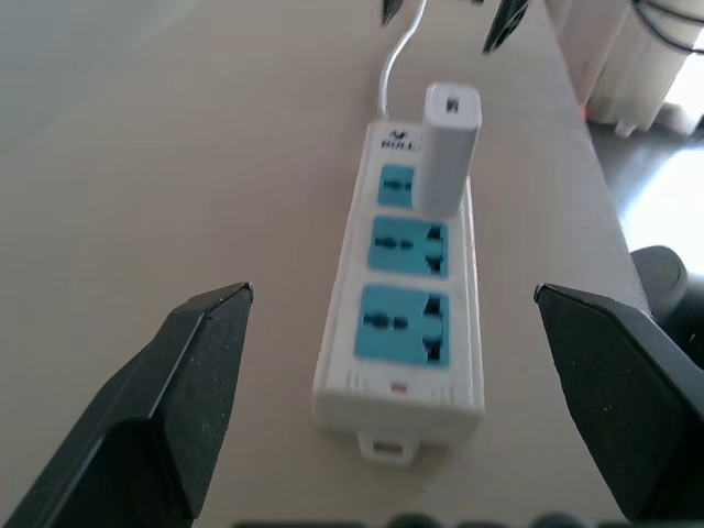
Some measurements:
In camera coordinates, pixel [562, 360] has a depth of 92 mm.
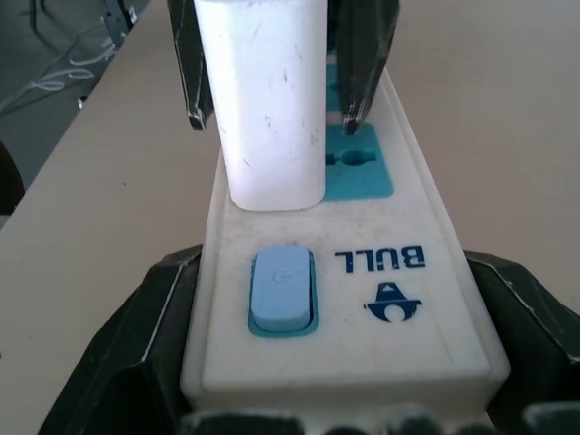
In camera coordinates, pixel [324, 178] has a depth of 93 mm.
